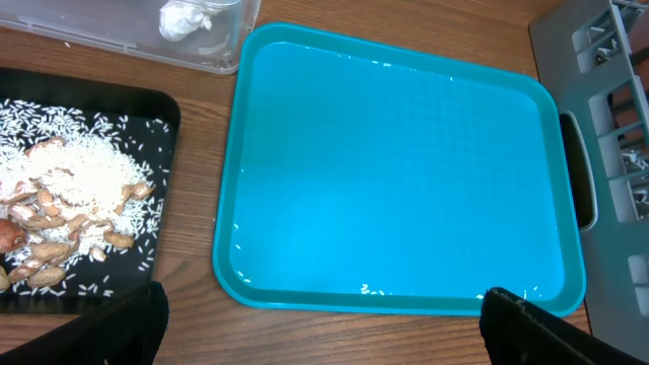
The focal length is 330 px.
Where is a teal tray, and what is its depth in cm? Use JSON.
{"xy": [395, 203], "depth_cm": 35.8}
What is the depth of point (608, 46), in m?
0.391
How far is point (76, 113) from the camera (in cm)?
30.3
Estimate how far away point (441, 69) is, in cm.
41.9
